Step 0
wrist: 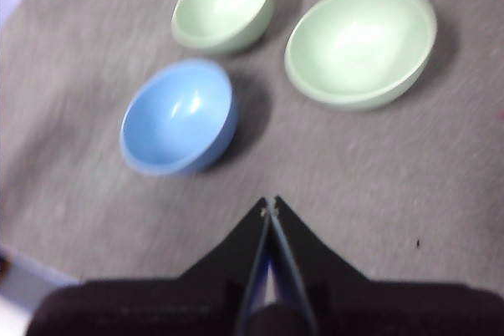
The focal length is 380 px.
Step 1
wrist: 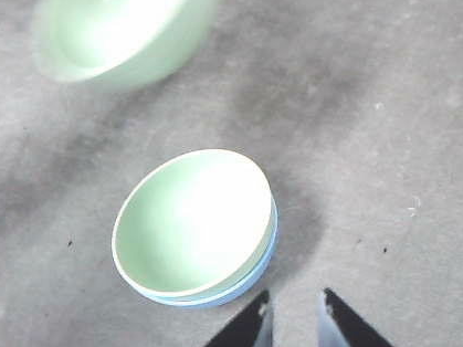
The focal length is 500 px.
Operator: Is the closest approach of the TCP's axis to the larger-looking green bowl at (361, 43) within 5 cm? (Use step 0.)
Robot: No
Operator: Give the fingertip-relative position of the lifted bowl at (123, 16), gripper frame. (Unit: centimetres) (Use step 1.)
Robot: Left: 14.6 cm, up: 6.9 cm and forward: 33.9 cm
